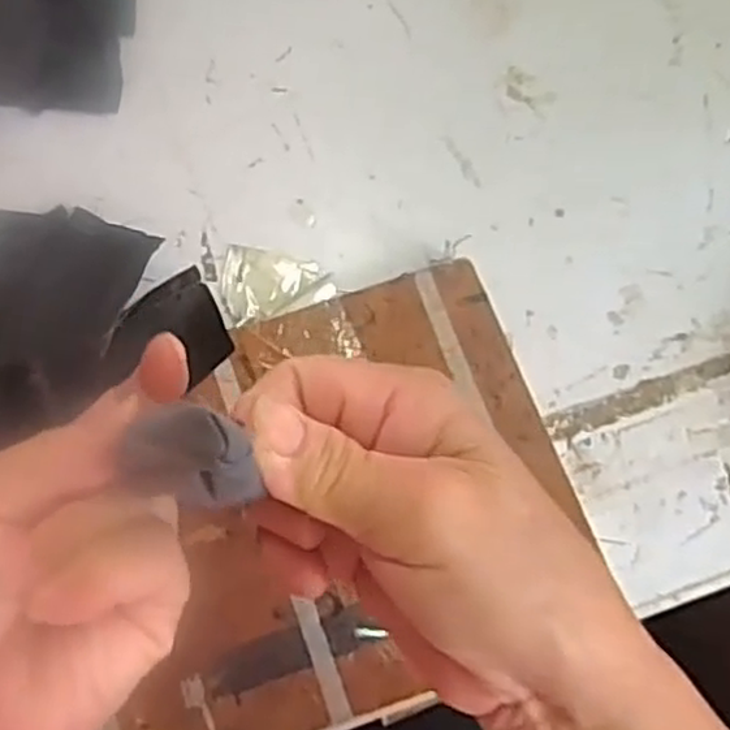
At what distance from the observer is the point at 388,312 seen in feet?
1.45

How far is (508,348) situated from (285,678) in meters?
0.18

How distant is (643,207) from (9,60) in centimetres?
34.7

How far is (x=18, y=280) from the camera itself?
0.40m

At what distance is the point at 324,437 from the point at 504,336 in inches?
9.31

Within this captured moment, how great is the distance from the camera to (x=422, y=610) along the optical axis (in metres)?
0.22

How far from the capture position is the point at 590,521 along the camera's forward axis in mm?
448

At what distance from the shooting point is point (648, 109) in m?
0.51

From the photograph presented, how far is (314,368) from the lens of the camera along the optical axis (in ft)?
0.80

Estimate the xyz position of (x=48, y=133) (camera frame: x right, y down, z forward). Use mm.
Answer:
(-168, -124, 433)

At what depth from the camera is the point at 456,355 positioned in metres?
0.44

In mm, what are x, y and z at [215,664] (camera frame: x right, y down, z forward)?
(-69, 130, 394)

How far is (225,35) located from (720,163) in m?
0.27

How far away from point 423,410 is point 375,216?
0.24 metres

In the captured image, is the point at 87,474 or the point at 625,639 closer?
the point at 87,474

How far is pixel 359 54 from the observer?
1.569 ft

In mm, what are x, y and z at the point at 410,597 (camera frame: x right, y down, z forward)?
(8, 54, 222)

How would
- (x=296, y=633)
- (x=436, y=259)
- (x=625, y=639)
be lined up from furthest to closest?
1. (x=436, y=259)
2. (x=296, y=633)
3. (x=625, y=639)

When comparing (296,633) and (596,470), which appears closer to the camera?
(296,633)

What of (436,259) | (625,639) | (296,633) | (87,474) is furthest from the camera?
(436,259)

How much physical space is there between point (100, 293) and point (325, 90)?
6.78 inches

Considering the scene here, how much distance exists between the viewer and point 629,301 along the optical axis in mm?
481

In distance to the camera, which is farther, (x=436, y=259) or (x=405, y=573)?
(x=436, y=259)
